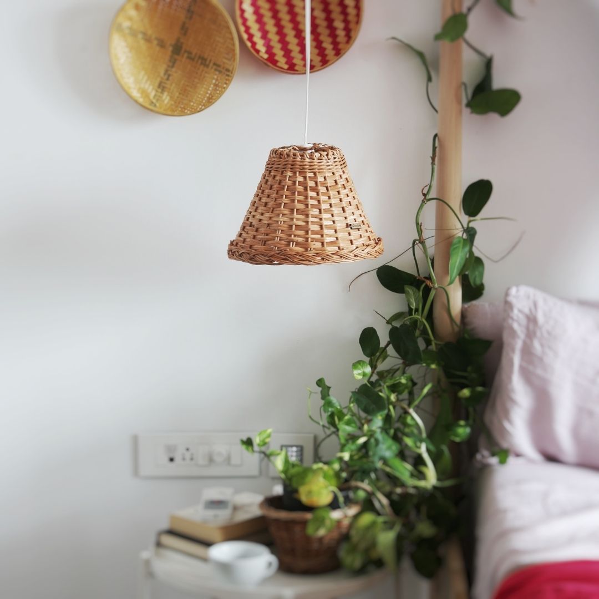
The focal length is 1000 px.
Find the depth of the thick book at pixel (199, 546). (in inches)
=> About 67.5 inches from the camera.
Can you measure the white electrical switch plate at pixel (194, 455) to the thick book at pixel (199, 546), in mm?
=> About 400 millimeters.
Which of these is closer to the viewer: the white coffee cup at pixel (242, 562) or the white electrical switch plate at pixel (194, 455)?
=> The white coffee cup, by the look of it.
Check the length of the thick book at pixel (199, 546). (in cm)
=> I'd say 20.3 centimeters.
